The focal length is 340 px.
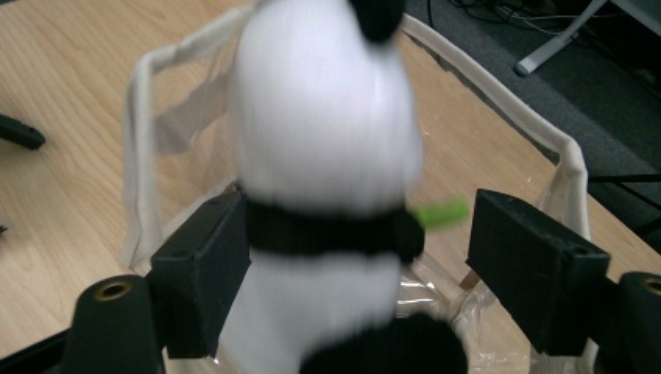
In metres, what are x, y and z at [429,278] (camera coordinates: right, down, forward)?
(0.094, 0.084, 0.315)

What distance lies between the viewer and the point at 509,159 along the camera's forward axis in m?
0.40

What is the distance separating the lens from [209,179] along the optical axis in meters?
0.31

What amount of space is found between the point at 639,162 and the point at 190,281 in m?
1.93

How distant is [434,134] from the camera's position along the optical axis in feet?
1.27

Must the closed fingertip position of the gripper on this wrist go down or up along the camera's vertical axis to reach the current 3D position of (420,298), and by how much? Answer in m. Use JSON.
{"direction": "down", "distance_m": 0.092}

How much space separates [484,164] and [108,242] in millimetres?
381

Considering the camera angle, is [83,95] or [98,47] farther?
[98,47]

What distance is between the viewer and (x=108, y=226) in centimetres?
27.8

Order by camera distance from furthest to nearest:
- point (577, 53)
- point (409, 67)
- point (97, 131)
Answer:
1. point (577, 53)
2. point (409, 67)
3. point (97, 131)

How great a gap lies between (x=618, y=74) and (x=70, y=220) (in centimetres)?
223.8

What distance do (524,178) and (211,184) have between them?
13.57 inches

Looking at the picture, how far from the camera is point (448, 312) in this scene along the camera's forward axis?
30.5 centimetres

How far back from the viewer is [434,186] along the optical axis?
14.16 inches

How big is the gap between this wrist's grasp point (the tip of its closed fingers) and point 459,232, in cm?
26.3

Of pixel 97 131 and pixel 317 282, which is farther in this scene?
pixel 97 131

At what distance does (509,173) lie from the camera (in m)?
0.39

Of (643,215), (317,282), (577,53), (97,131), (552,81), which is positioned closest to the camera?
(317,282)

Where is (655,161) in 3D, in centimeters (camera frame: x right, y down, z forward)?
(141.2, -11.6, 145.5)

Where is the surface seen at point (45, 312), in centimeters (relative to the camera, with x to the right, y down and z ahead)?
(-20.7, 9.1, 24.5)

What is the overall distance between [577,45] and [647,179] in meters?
1.10

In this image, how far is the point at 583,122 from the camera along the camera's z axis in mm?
1469

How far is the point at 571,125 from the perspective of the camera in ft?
4.75

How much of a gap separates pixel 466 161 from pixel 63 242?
392 millimetres

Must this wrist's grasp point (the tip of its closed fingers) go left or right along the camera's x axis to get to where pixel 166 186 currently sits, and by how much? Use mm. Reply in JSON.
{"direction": "left", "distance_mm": 155}

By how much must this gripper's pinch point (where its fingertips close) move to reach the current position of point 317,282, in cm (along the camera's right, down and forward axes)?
(-1.4, 3.3, 3.6)

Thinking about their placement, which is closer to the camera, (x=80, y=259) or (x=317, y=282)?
(x=317, y=282)
